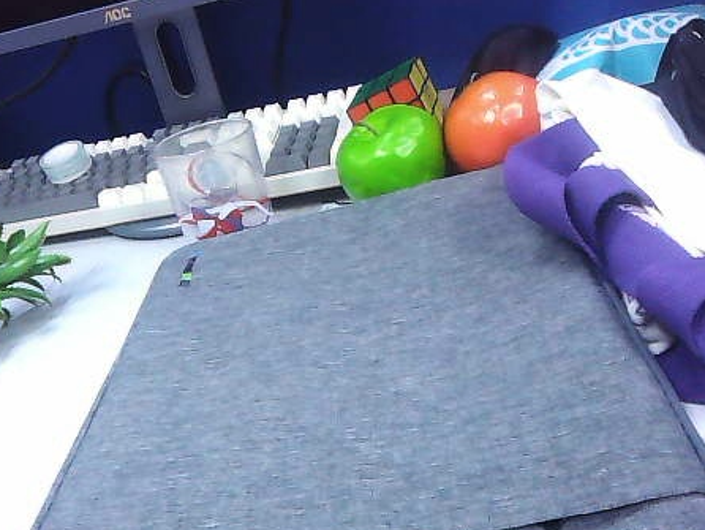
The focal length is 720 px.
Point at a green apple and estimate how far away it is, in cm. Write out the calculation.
Location: (389, 151)
Endpoints: (336, 162), (442, 135)
Span in the image = √((442 - 336)² + (162 - 135)²) = 109 px
Physical span ≈ 7.9 cm
Depth = focal length × physical span / span in the image = 720 × 7.9 / 109 = 52.2 cm
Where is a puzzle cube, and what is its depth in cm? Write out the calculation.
Location: (392, 87)
Endpoints: (356, 93), (433, 86)
Span in the image = √((433 - 356)² + (93 - 86)²) = 77 px
Physical span ≈ 6.4 cm
Depth = focal length × physical span / span in the image = 720 × 6.4 / 77 = 59.8 cm
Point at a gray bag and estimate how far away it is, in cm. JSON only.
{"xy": [407, 445], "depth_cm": 30.9}
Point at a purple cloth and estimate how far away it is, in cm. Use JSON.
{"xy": [677, 271], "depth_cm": 29.8}
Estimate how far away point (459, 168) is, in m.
0.53
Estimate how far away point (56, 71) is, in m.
0.75
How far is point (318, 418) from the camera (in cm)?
34.0
